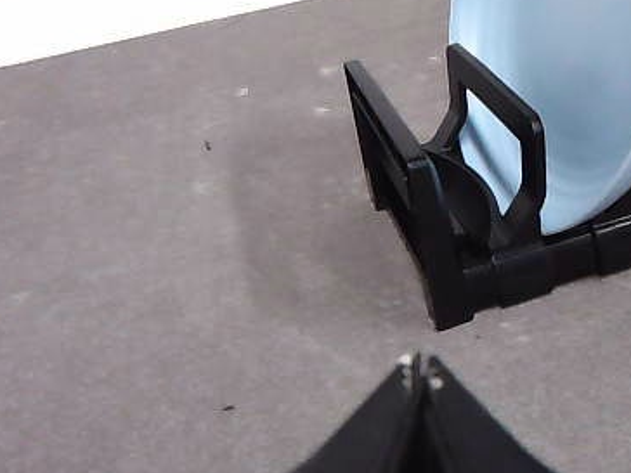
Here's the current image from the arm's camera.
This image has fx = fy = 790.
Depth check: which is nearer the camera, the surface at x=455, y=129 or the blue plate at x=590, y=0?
The closer one is the blue plate at x=590, y=0.
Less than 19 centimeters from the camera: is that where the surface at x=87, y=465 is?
No
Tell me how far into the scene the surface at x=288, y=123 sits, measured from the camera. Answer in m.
The camera is 0.512 meters from the surface at x=288, y=123.
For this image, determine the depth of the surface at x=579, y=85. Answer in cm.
33.0 centimeters, roughly.
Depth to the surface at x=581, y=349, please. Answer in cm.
Estimated at 28.8 centimeters.
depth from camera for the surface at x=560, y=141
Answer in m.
The camera is 0.339 meters from the surface at x=560, y=141.
